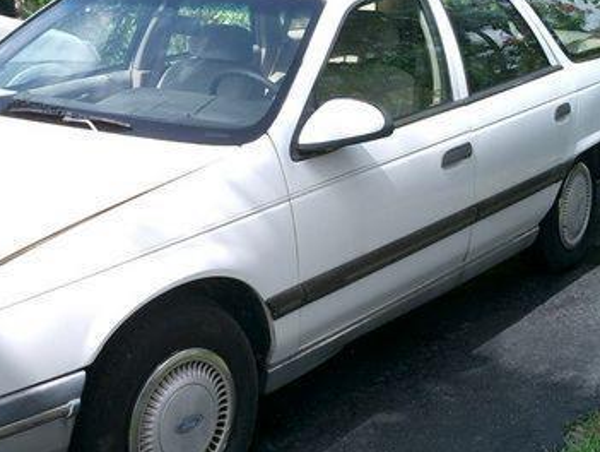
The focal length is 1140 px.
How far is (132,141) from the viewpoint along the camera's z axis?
3870 mm

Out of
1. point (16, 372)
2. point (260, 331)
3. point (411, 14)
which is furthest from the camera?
point (411, 14)

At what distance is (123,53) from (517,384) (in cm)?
212

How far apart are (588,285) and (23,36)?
322 centimetres

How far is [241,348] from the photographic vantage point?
3.72 metres

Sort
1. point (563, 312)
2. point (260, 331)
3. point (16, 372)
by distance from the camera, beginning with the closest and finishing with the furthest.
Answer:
point (16, 372) < point (260, 331) < point (563, 312)

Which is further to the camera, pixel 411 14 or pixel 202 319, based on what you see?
pixel 411 14

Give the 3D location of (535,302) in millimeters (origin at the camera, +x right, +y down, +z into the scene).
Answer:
(1198, 388, 5854)

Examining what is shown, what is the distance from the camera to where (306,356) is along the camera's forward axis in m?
4.12

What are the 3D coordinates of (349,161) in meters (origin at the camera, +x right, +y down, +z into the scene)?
(0.18, -0.23, 4.11)

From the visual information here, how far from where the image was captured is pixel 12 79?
454 centimetres

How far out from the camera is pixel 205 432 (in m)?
3.64

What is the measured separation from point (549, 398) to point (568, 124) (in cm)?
158

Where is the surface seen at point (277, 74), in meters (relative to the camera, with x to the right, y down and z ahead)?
(-0.08, -0.54, 4.10)

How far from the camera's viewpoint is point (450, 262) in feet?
16.0

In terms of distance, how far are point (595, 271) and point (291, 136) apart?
3.00 meters

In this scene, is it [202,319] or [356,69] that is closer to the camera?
[202,319]

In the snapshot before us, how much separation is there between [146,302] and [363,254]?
1.13 meters

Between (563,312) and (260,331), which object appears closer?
(260,331)

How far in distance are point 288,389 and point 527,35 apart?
2.11 meters

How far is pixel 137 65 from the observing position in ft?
14.5

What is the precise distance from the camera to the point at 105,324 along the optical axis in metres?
3.20

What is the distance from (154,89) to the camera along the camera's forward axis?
425 cm
